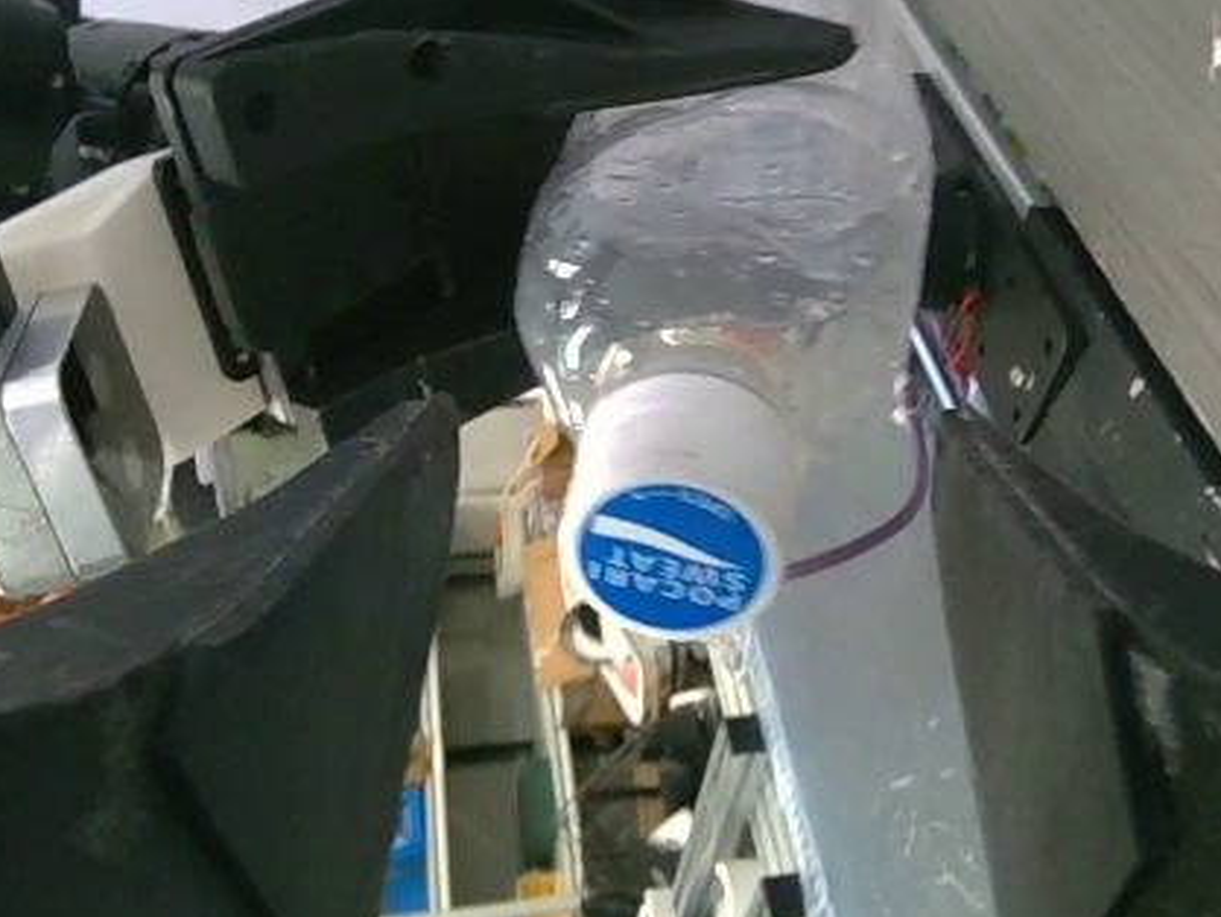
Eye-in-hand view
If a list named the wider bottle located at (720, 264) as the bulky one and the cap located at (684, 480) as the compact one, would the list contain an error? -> no
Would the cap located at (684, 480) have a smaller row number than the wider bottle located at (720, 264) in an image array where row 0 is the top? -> no
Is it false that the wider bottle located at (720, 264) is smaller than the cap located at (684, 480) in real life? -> yes
